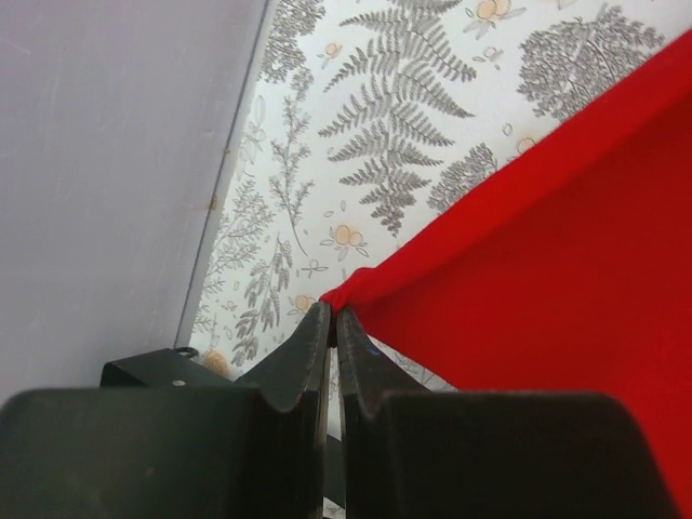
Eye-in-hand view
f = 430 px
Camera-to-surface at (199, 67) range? 302 millimeters
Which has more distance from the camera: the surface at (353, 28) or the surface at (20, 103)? the surface at (353, 28)
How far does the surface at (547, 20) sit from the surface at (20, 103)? 284 millimeters
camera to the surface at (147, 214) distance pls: 316 millimeters
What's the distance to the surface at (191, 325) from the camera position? 362 millimeters
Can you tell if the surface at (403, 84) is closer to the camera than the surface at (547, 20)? nope
